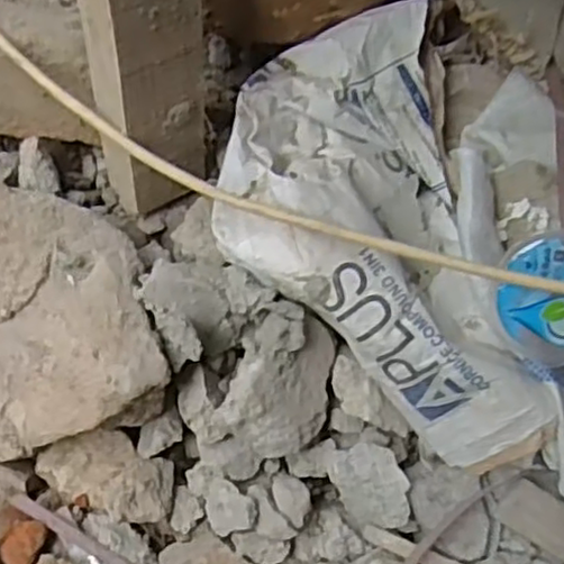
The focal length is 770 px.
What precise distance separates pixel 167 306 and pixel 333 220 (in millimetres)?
111

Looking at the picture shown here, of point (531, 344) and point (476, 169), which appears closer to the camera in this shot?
point (531, 344)

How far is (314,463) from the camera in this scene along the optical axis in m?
0.507

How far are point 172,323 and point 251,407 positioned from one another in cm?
7.0

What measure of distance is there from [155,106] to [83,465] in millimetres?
241

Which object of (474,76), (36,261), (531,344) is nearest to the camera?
(531,344)

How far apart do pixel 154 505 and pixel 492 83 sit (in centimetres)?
36.9

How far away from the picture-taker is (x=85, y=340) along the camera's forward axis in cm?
45.8

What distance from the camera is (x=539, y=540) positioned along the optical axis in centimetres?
51.2

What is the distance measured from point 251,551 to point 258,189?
0.776 feet

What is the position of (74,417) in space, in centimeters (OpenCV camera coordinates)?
(-12.6, 8.3, 46.3)

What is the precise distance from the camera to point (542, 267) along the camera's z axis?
16.03 inches

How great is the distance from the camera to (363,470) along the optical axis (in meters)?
0.495

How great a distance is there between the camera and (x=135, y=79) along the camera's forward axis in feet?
1.455

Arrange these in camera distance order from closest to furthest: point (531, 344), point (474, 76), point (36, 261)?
point (531, 344) → point (36, 261) → point (474, 76)

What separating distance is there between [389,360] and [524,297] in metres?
0.088

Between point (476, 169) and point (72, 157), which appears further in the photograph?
point (72, 157)

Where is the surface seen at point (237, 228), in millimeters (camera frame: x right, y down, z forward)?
(-27, -31, 476)

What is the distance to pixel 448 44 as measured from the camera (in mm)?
541

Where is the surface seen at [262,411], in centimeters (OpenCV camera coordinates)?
(-1.2, 8.1, 47.0)

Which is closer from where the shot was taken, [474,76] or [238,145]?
[238,145]

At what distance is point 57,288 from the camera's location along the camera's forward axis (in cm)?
47.2

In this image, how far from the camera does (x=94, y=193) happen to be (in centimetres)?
55.2
